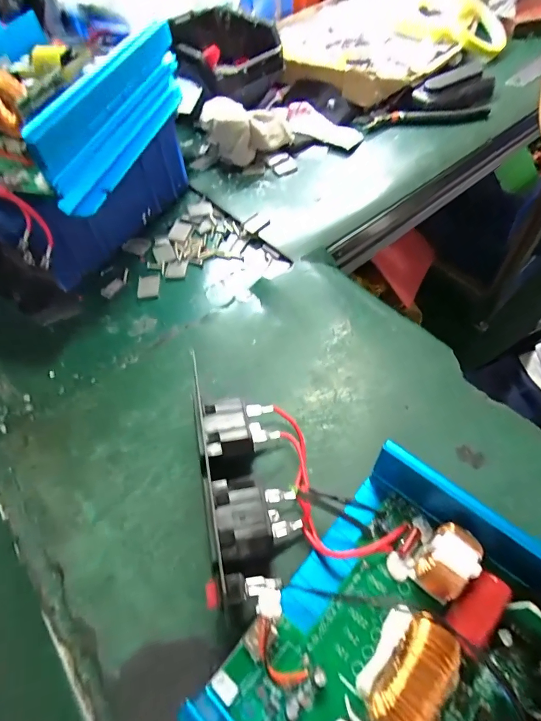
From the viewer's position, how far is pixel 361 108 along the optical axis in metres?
0.464

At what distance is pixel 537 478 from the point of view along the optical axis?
0.755 ft

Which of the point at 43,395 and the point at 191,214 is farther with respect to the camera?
the point at 191,214

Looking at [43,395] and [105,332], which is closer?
[43,395]

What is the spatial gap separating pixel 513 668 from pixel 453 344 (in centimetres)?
110.5

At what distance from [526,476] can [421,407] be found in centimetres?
7.0

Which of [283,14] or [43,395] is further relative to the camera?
[283,14]

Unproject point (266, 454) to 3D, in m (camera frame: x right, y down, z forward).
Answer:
(-0.002, 0.060, 0.251)

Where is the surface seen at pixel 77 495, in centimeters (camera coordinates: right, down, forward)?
(-12.0, 8.4, 24.3)

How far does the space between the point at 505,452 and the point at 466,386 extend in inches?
1.95

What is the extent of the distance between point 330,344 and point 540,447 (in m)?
0.150

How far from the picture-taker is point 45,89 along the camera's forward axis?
0.279 meters

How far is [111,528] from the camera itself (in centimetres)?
22.9

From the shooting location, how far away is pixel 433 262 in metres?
1.098

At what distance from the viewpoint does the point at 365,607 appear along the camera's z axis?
0.184 m

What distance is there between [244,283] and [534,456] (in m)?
0.247

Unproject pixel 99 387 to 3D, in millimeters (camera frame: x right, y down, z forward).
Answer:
(-128, 20, 292)

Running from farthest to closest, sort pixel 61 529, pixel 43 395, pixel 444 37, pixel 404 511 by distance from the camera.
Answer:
pixel 444 37 → pixel 43 395 → pixel 61 529 → pixel 404 511

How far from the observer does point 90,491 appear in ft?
0.800

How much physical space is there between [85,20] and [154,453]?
1.913 feet

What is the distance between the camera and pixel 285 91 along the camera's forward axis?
19.79 inches

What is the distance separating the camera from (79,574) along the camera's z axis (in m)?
0.215

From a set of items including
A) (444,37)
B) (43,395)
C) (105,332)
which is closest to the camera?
(43,395)
